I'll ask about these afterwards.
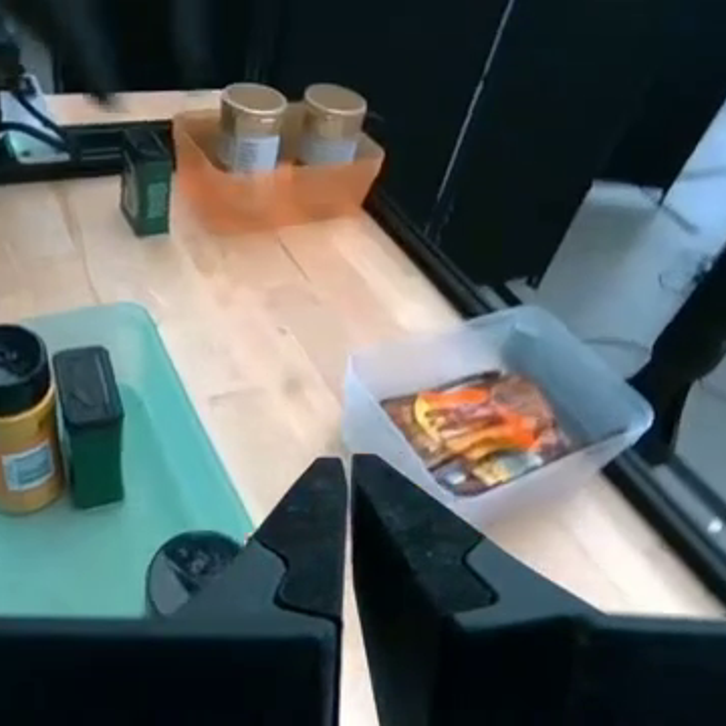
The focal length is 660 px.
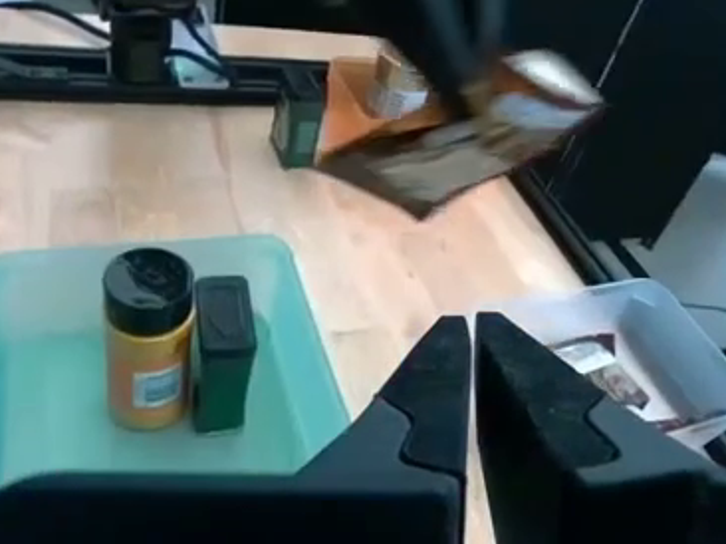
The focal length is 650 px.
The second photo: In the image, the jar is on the left.
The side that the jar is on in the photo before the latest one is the left.
